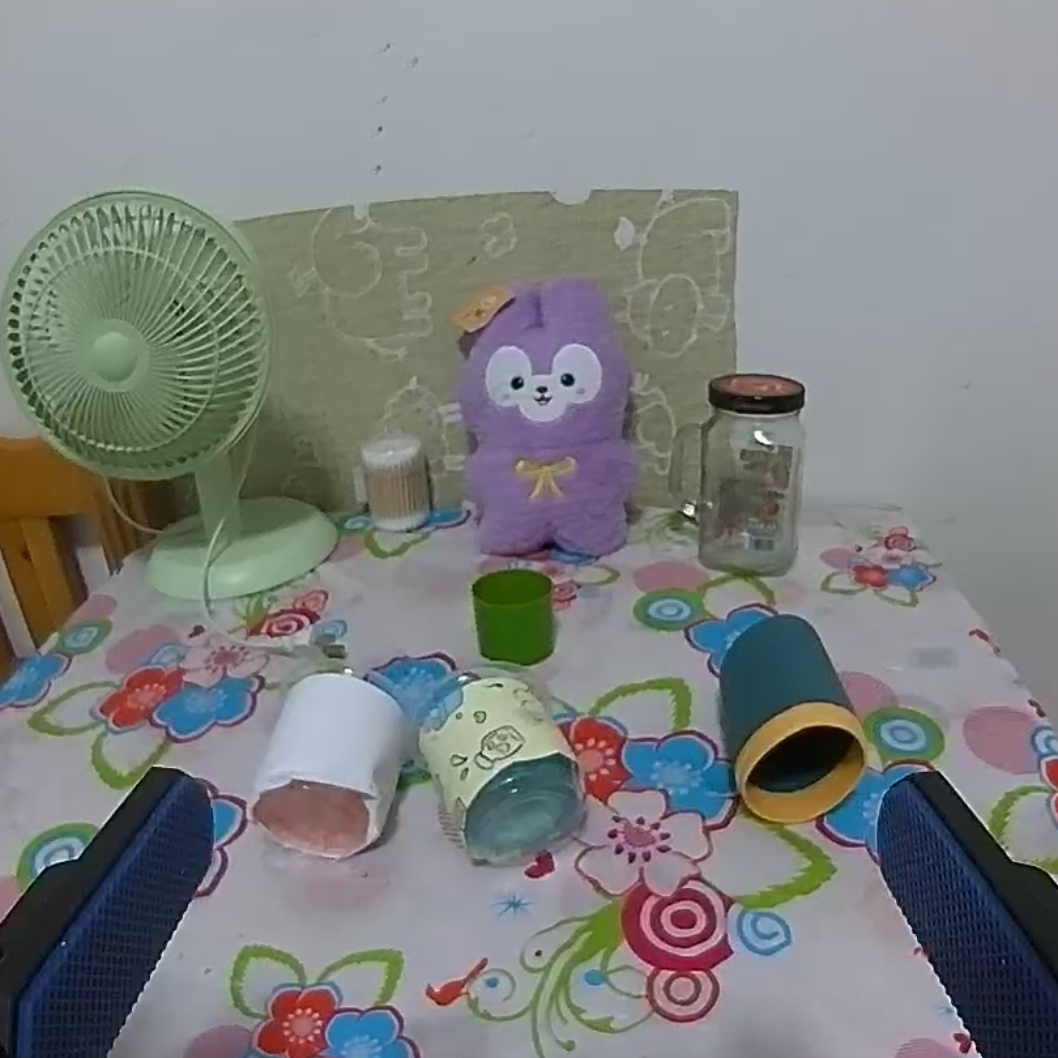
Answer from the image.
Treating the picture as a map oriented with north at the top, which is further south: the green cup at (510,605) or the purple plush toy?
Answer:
the green cup
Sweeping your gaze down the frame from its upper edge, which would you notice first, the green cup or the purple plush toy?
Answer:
the purple plush toy
